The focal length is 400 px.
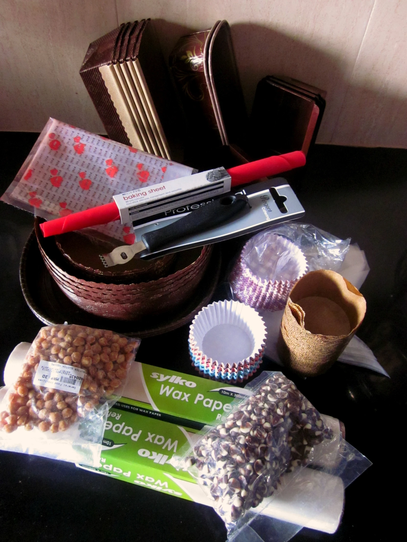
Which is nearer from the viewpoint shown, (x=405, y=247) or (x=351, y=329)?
(x=351, y=329)

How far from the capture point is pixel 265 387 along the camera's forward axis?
0.50 metres

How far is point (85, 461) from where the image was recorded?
0.48 metres

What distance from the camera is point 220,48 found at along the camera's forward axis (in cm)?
68

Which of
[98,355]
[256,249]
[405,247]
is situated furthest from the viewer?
[405,247]

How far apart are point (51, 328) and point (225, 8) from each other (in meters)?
0.59

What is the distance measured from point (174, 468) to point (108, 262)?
29cm

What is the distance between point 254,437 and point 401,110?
705mm

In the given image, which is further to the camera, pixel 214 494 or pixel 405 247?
pixel 405 247

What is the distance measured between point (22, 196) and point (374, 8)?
63 centimetres

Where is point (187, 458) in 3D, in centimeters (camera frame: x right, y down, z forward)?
(-2, 21, 46)

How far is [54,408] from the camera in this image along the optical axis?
48cm

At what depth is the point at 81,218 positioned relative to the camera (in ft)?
1.77

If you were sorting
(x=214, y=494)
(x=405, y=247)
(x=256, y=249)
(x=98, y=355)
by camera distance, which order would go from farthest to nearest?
(x=405, y=247) → (x=256, y=249) → (x=98, y=355) → (x=214, y=494)

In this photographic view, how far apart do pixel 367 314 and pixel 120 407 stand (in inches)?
16.6

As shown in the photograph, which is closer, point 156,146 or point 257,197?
point 257,197

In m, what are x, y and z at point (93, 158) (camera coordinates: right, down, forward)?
(-0.17, -0.17, 0.62)

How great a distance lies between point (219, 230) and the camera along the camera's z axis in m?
0.54

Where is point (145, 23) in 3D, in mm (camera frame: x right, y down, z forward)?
(-94, -401, 654)

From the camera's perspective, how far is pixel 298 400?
49cm

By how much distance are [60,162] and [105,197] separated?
9cm

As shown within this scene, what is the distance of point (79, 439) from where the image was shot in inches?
18.8

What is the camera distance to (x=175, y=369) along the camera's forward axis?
1.93 ft
